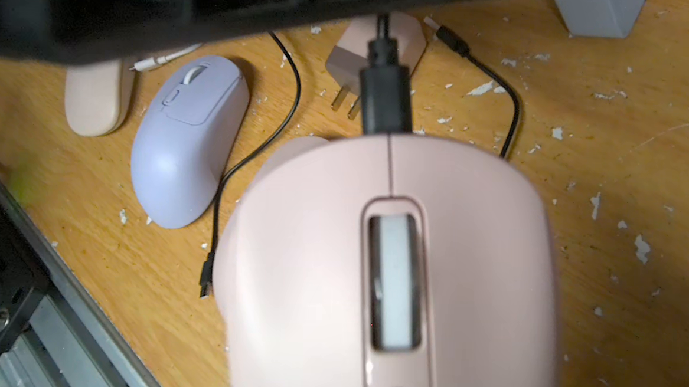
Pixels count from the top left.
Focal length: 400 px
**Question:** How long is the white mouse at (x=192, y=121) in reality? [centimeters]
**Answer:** 10.7

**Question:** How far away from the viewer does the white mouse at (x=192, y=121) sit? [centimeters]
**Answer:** 23.9

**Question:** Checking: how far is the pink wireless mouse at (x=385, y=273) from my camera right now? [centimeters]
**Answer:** 6.2

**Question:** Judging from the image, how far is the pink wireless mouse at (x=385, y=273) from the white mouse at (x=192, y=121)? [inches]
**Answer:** 8.6

